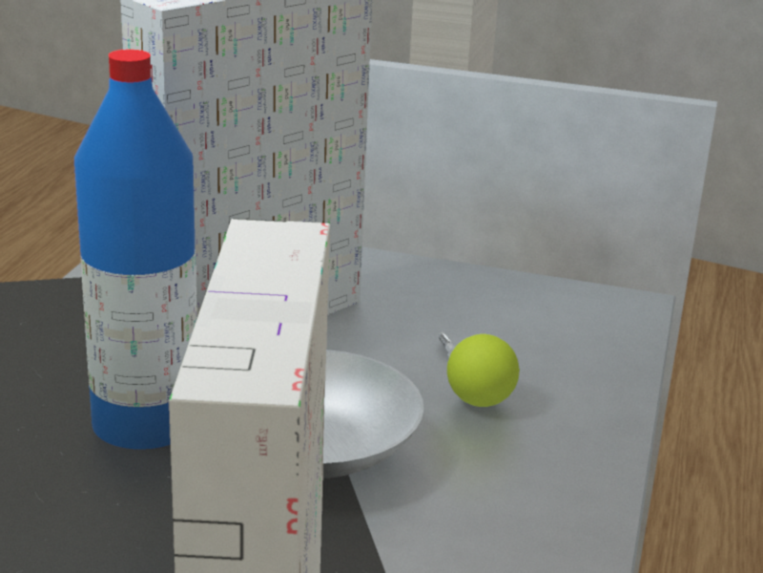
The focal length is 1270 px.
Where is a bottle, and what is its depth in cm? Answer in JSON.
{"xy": [135, 256], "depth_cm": 94.1}
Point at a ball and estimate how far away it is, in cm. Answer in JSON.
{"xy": [483, 370], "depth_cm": 106.1}
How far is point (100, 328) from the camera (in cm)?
97.6
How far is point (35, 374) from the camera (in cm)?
111.3
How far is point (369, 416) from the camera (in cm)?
105.7
